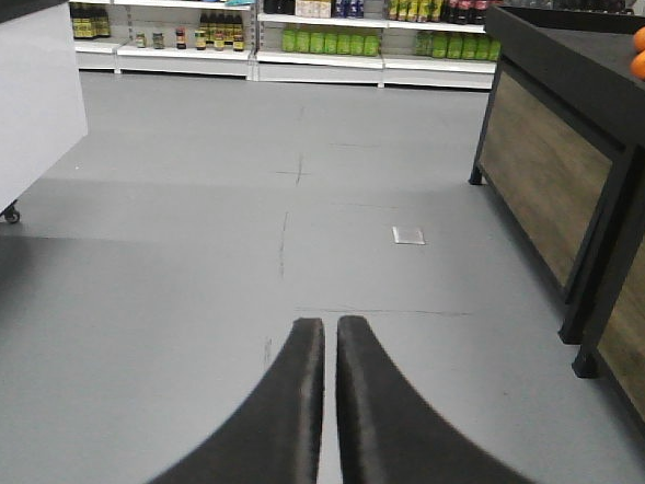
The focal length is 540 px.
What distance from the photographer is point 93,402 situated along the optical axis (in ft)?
4.305

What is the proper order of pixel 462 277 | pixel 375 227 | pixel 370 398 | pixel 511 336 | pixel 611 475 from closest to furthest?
pixel 370 398 < pixel 611 475 < pixel 511 336 < pixel 462 277 < pixel 375 227

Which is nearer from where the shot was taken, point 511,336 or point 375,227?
point 511,336

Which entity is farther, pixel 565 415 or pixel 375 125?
pixel 375 125

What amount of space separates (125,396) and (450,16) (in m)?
3.428

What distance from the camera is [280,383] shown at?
89 mm

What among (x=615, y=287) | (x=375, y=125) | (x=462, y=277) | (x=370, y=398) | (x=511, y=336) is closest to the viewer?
(x=370, y=398)

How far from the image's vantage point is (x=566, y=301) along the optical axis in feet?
5.088

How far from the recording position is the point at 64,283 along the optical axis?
1700 mm

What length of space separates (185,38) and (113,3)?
50.7 cm

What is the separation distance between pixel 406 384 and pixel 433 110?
3.546 metres

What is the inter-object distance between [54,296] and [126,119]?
161.8 cm

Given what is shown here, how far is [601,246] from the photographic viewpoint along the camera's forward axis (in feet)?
4.517

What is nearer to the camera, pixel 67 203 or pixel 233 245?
pixel 233 245

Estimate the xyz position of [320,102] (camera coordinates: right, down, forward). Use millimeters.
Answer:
(-17, -902, 3467)

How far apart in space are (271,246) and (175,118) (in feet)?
4.838

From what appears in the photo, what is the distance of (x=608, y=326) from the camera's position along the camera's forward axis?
132.7 cm

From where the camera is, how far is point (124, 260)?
1.822 m

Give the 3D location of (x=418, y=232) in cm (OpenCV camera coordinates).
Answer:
(36.9, -3.6, 208.1)

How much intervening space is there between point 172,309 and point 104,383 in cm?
31.3

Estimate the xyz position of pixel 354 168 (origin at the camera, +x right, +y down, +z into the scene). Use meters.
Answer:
(0.150, -0.355, 2.585)

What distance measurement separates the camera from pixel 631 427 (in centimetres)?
131.5

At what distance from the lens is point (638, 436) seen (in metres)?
1.294
